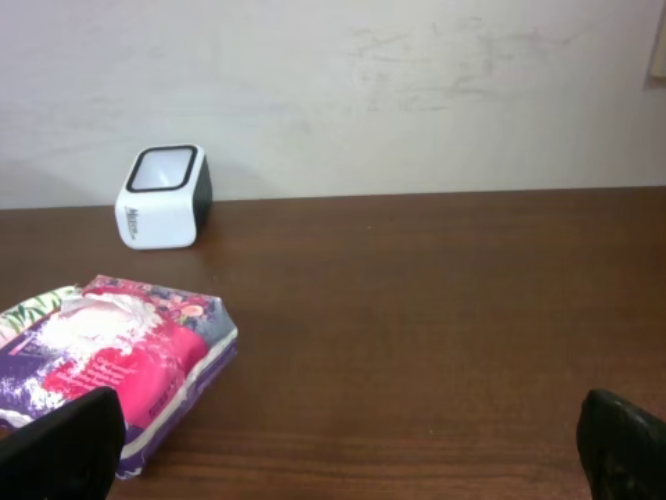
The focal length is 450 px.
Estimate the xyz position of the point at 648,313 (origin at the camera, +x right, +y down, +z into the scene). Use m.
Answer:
(0.268, 0.054, 0.372)

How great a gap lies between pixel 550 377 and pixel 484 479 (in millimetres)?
102

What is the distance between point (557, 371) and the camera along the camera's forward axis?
1.060 feet

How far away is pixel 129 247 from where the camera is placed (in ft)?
1.772

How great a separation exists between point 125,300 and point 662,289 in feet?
1.486

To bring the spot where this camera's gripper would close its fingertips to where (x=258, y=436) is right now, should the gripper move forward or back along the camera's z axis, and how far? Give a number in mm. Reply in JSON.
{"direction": "forward", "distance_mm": 197}

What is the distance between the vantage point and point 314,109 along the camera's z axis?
579 mm

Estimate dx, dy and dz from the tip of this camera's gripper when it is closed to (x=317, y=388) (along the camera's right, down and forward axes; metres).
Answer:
(-0.013, 0.065, 0.231)

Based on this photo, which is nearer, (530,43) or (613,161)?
(530,43)

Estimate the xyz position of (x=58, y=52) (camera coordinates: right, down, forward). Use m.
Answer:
(-0.342, -0.247, 0.565)

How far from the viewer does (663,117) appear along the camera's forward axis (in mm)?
555

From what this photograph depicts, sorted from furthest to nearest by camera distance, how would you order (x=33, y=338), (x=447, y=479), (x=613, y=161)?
(x=613, y=161) > (x=33, y=338) > (x=447, y=479)

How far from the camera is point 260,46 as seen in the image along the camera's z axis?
545 millimetres

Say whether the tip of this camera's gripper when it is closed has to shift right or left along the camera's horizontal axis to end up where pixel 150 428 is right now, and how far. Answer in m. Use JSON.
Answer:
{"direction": "left", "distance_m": 0.107}

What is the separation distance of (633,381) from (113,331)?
1.163 feet

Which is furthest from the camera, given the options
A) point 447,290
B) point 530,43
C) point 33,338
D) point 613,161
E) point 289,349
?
point 613,161

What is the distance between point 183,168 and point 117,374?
32.6cm

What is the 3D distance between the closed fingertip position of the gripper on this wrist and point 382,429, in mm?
214

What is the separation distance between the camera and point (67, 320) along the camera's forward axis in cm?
30.9

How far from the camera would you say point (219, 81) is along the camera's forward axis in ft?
1.868

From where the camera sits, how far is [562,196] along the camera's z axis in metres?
0.588

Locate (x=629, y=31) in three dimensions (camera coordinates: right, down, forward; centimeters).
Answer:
(34.6, -25.5, 51.0)

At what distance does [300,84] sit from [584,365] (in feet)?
1.445

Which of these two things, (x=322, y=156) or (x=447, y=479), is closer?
(x=447, y=479)

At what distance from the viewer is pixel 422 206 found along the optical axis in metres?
0.589

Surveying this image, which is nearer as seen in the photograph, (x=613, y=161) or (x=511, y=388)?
(x=511, y=388)

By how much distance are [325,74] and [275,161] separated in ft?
0.440
